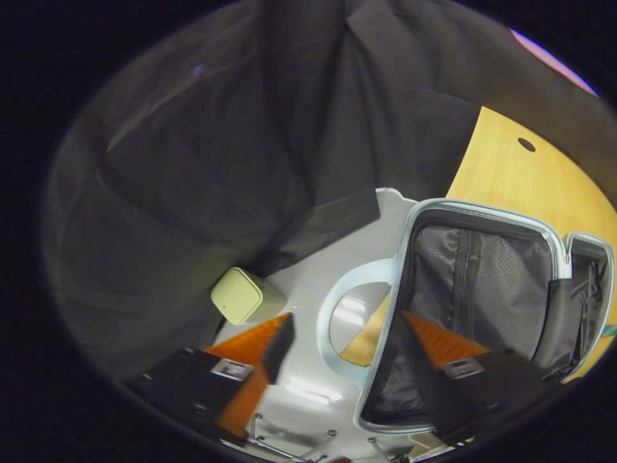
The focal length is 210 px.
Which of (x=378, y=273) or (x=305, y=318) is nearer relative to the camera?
(x=378, y=273)

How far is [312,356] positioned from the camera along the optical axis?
0.786m

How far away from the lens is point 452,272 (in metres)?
0.181

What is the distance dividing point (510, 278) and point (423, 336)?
0.570 ft

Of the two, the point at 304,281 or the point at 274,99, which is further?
the point at 304,281

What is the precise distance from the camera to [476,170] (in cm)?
25.5

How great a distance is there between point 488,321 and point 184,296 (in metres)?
0.741

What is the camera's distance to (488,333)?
0.420 feet

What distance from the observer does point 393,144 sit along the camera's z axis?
72.4 centimetres

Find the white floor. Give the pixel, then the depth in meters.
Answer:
(318, 271), 0.979 meters

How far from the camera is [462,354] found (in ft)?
0.198

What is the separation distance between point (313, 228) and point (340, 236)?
16.3 cm

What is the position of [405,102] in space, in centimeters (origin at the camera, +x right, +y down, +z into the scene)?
(29.1, -48.9, 49.6)

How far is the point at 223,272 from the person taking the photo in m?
0.690

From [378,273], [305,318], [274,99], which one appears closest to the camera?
[378,273]

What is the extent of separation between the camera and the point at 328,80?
43.2 centimetres

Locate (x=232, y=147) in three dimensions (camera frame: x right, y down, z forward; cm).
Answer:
(-17.0, -20.3, 39.3)

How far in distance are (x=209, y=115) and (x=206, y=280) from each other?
0.556m
